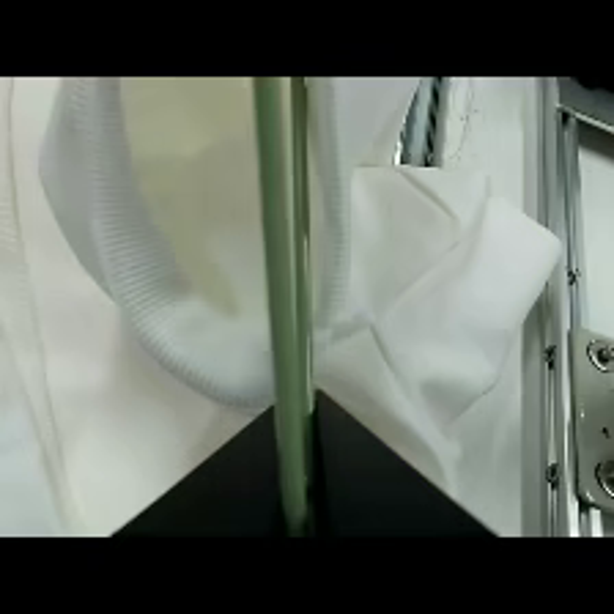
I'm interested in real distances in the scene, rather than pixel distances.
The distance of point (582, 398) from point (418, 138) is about 18 cm.
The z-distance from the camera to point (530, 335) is 37 cm.
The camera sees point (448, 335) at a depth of 30 cm.
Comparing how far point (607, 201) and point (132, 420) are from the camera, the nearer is point (132, 420).
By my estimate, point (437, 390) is 29 cm from the camera.
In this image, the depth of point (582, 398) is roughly 34 cm.
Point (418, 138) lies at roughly 41 cm from the camera.
